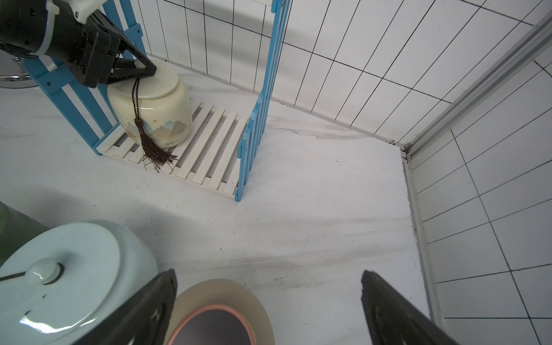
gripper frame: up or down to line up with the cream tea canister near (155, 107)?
up
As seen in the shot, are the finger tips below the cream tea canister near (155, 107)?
yes
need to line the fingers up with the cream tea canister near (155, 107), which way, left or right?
left
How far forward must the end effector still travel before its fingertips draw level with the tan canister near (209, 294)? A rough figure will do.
0.06 metres
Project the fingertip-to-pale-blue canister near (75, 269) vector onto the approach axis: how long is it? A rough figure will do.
0.06 metres
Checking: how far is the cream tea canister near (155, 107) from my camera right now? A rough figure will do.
0.30 metres
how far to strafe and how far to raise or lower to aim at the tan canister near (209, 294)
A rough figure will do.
0.06 metres left, 0.09 metres down
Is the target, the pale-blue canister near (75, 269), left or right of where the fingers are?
left
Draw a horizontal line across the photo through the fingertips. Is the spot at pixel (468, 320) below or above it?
below
